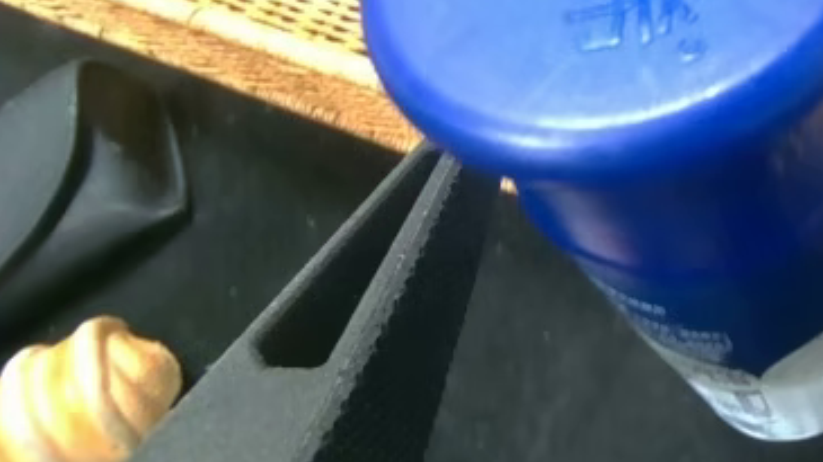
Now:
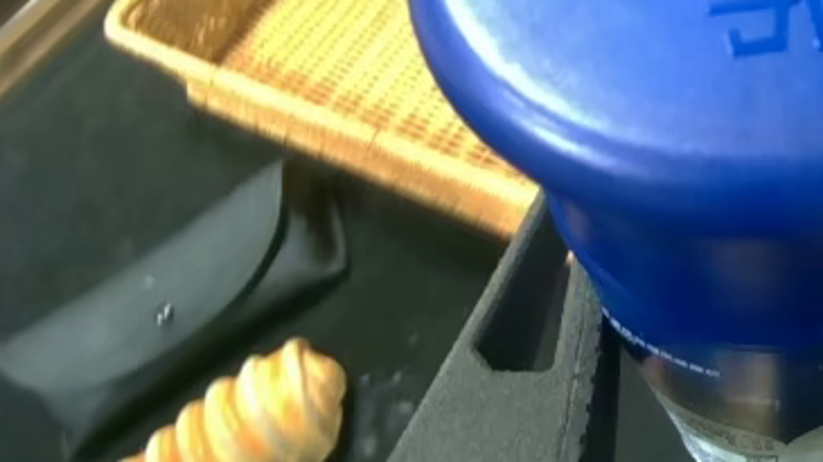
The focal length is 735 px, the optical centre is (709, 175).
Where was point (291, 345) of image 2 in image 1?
[89, 330]
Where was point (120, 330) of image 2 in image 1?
out of view
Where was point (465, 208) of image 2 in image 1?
[350, 124]
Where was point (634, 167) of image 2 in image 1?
moved
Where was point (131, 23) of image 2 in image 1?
out of view
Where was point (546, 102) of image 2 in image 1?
moved
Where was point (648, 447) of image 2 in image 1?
[624, 451]
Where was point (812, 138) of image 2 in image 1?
moved
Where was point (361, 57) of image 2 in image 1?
out of view
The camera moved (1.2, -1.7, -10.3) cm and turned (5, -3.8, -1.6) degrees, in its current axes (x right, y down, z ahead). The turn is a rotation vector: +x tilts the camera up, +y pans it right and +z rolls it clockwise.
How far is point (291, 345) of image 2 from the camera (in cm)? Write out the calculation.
Match in image 1: (89, 330)
Lens distortion: too large to triangulate
Depth by eye ≈ 34.2 cm
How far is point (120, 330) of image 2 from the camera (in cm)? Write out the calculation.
Match in image 1: out of view, so can't triangulate
Depth by eye ≈ 36.7 cm
